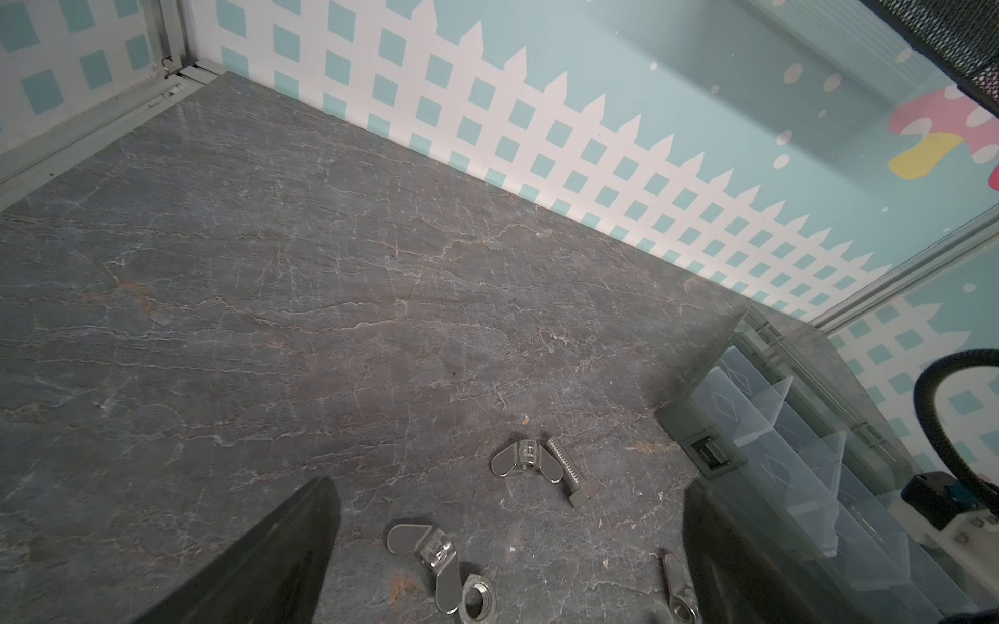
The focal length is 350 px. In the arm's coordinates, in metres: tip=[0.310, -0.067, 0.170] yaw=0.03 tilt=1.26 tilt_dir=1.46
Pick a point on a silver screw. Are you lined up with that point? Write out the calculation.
Silver screw: at (584, 488)
Spot straight below the gripper: (386, 588)
Error right in the image ≈ 0.145 m
Error up in the image ≈ 0.067 m
Image right, in the arm's axes = (cos(yaw), sin(yaw)) = (cos(0.03), sin(0.03)) = (1.000, 0.030)
Image up, in the arm's axes = (-sin(yaw), cos(yaw)) = (-0.030, 1.000)
Move = error right × image right + error up × image up = 0.145 × (1.000, 0.030) + 0.067 × (-0.030, 1.000) = (0.143, 0.071) m
Target = tip + move = (0.310, -0.067) + (0.143, 0.071) = (0.453, 0.004) m
Distance to move = √(0.143² + 0.071²) = 0.160 m
Lined up (within 0.02 m)? 0.160 ≥ 0.02, so no
